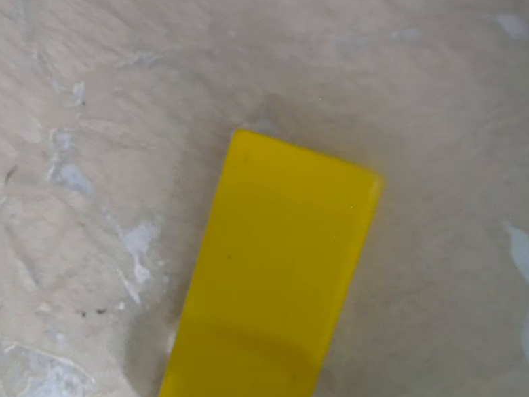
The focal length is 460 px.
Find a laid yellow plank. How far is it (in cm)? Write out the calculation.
Pixel: (294, 205)
Endpoints: (176, 340), (313, 386)
Apparent size = √((313 - 176)² + (386 - 340)²) = 145 px
Real size ≈ 2.9 cm
Depth = focal length × real size / apparent size = 460 × 2.9 / 145 = 9.2 cm
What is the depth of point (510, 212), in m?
0.09
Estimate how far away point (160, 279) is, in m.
0.11
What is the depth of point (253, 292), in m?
0.09
